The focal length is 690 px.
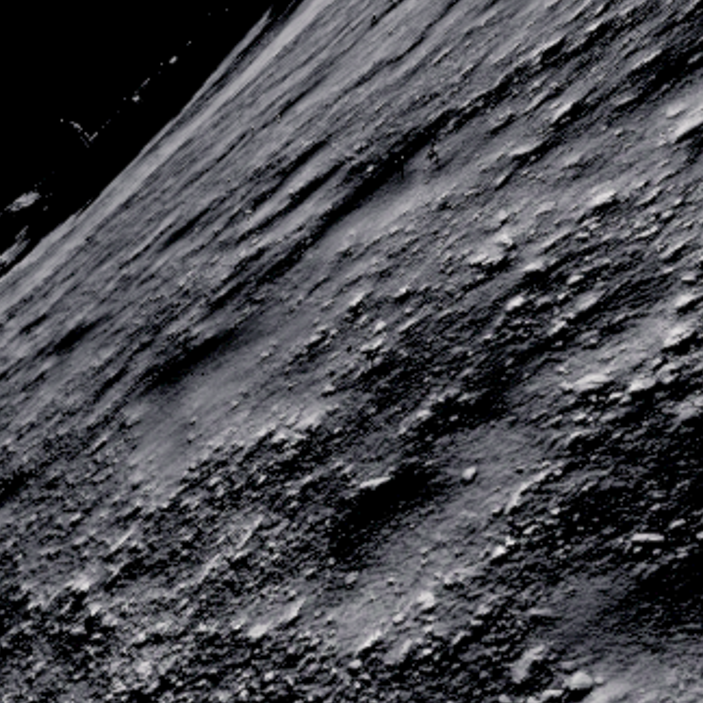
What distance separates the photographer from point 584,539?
1820 mm

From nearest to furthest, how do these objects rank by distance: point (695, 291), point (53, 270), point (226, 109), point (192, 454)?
1. point (695, 291)
2. point (192, 454)
3. point (226, 109)
4. point (53, 270)

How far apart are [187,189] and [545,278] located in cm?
891

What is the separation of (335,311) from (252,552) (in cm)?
158

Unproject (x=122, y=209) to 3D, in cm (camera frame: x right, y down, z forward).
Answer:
(-580, -348, 1745)

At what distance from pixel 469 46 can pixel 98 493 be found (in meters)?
4.32

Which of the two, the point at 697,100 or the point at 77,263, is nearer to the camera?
the point at 697,100

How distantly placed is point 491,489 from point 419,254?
70.0 inches

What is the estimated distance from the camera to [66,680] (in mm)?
2789

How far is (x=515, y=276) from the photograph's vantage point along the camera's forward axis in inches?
117

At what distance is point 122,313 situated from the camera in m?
7.54

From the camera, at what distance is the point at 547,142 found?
12.2ft

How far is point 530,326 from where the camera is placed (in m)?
2.65

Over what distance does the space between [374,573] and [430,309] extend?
138 centimetres

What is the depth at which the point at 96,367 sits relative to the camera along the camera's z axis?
21.5 ft

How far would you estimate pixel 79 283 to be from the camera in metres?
12.1

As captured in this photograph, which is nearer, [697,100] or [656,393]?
[656,393]

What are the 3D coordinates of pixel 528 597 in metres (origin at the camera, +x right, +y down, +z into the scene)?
(0.44, 0.63, 1.78)

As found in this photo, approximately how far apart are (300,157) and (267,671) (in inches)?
228

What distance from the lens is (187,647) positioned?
2.44 m

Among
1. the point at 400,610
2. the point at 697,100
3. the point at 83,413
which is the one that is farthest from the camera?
the point at 83,413

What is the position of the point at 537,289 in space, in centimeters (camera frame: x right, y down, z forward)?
(65, -20, 280)

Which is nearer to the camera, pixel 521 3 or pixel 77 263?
pixel 521 3
